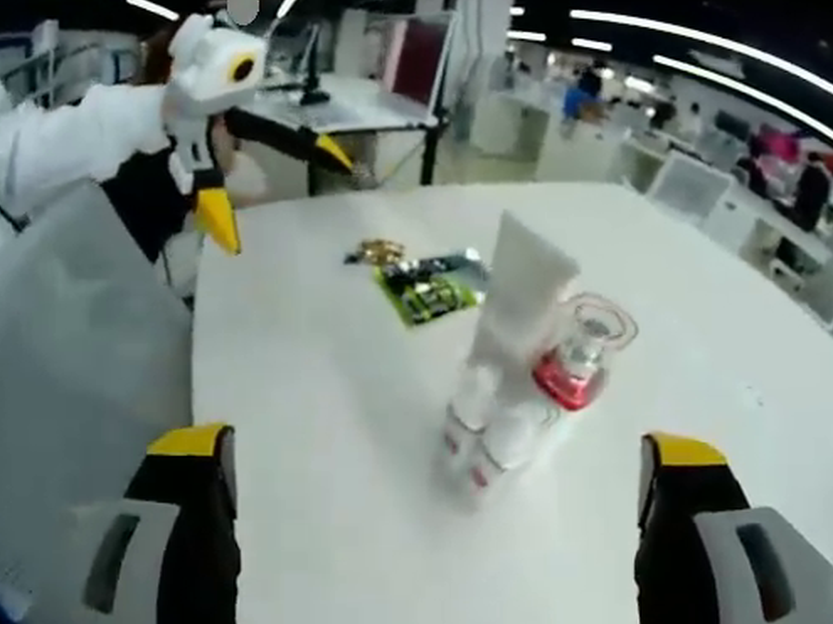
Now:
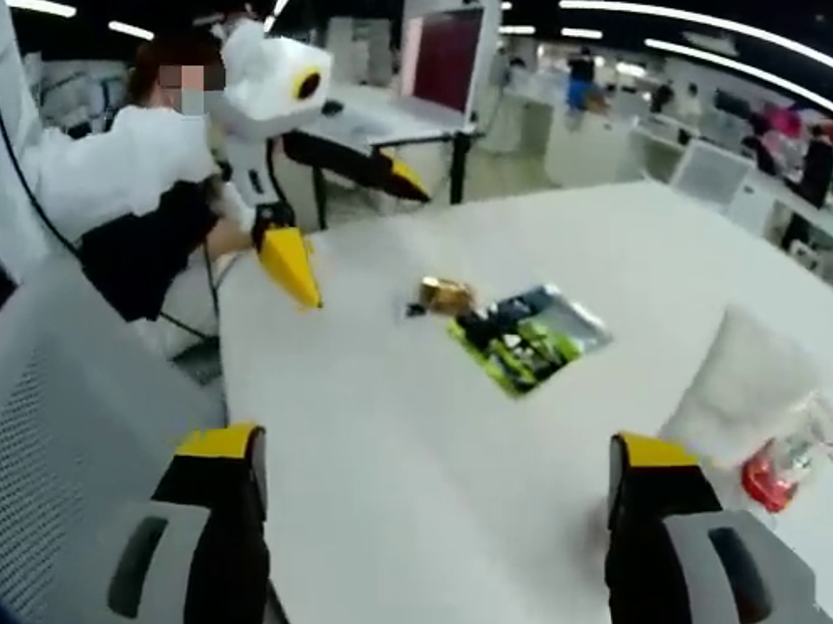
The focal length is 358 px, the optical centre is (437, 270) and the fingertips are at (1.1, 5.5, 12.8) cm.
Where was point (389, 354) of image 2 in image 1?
[324, 296]
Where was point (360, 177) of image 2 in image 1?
[292, 151]
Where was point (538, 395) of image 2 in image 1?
[430, 328]
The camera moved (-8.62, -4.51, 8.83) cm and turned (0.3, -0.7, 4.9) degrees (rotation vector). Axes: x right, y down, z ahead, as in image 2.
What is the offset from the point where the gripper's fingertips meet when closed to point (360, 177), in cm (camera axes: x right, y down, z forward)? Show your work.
Match in image 1: (292, 151)
Lens distortion: too large to triangulate
Depth by eye ≈ 27.5 cm
Right of the camera ≈ -6.1 cm
Down from the camera ≈ -7.5 cm
From the fingertips = (right, down, depth) − fingertips = (-6.1, -7.5, 27.5) − (1.1, 5.5, 12.8) = (-7.2, -13.0, 14.7) cm
Would closing now pinch that exact spot? no
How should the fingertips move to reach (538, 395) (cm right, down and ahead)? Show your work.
Match in image 1: (430, 328)
Lens distortion: too large to triangulate
Depth by eye ≈ 29.6 cm
Right of the camera ≈ 9.0 cm
Down from the camera ≈ 11.2 cm
From the fingertips = (right, down, depth) − fingertips = (9.0, 11.2, 29.6) − (1.1, 5.5, 12.8) = (7.9, 5.7, 16.8) cm
Would closing now pinch that exact spot? no
